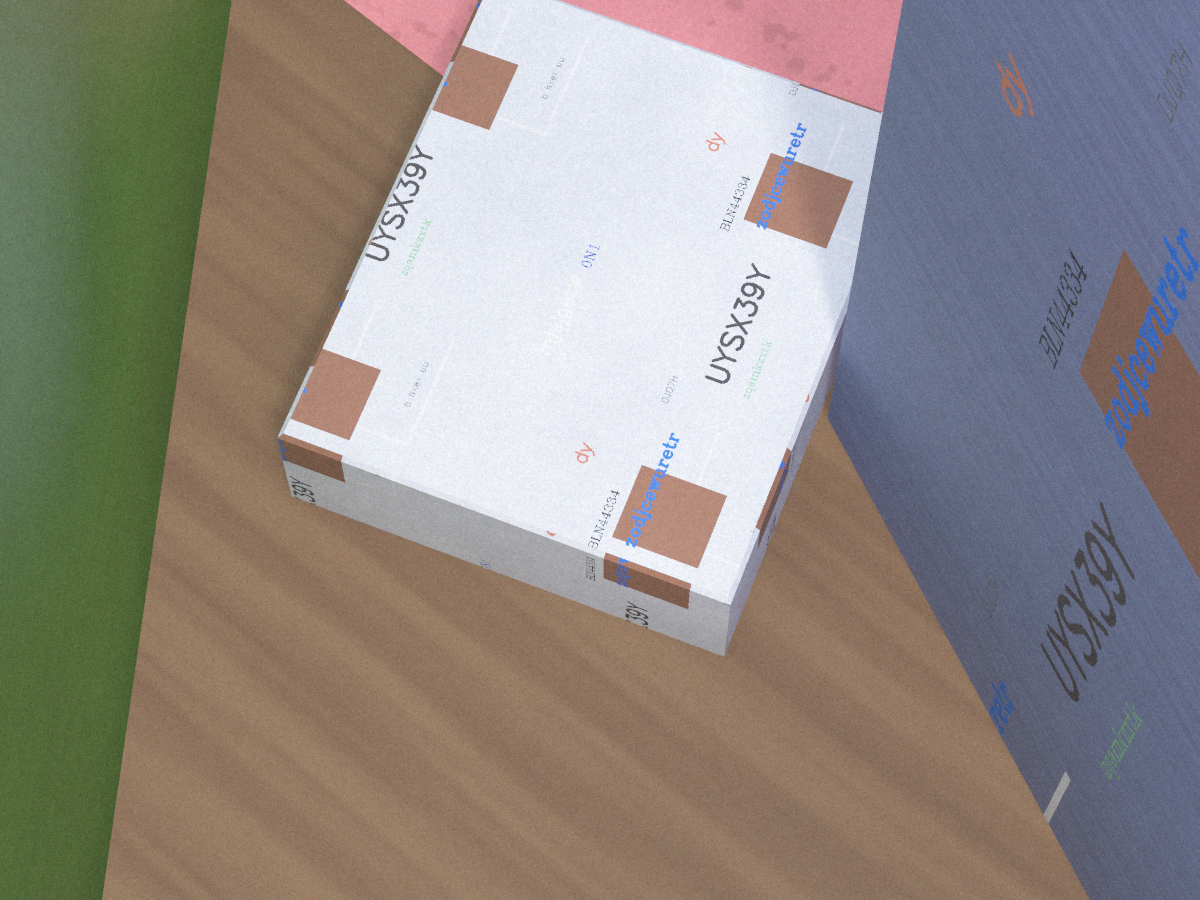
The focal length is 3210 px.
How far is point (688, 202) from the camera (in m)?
0.515
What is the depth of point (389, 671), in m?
0.515
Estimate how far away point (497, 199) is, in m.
0.515
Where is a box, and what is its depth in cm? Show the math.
Location: (594, 317)
Opposite edges: (495, 570), (689, 46)
Size in the image = √((689 − 495)² + (570 − 46)²) = 559 px
Real size ≈ 9.2 cm
Depth = focal length × real size ÷ size in the image = 3210 × 9.2 ÷ 559 = 52.8 cm
